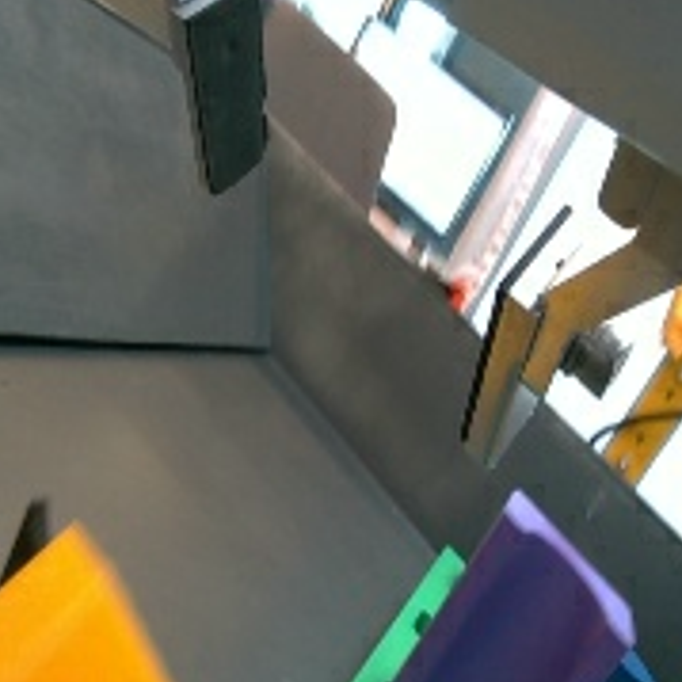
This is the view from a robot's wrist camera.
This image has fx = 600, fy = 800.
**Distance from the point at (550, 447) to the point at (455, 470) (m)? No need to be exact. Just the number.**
0.09

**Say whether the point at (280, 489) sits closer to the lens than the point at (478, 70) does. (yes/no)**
yes

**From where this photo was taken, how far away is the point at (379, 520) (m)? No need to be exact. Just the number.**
0.54

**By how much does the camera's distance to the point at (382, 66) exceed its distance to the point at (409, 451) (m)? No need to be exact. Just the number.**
2.28

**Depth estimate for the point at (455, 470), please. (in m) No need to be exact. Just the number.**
0.56

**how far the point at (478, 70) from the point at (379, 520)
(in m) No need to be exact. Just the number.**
2.53

